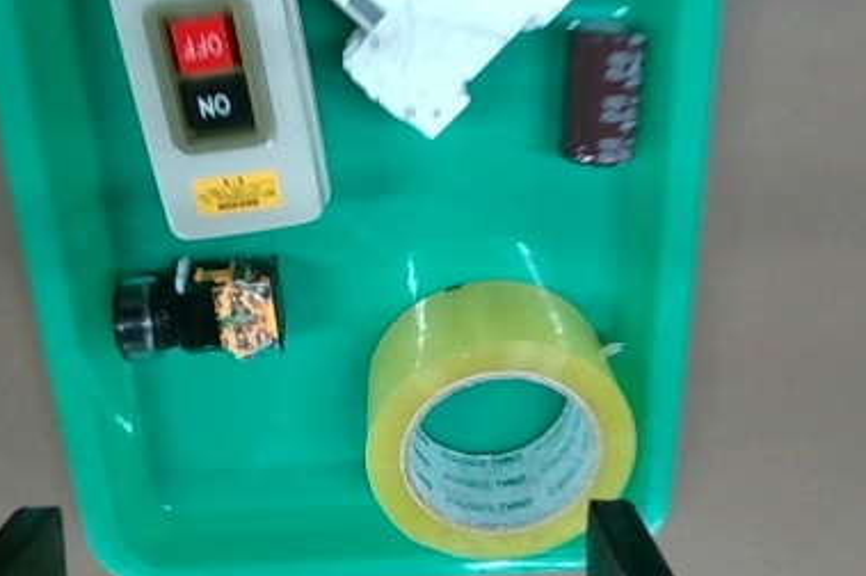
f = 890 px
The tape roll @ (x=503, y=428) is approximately 10.7 cm in width.
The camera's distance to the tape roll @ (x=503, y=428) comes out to 41.5 cm.
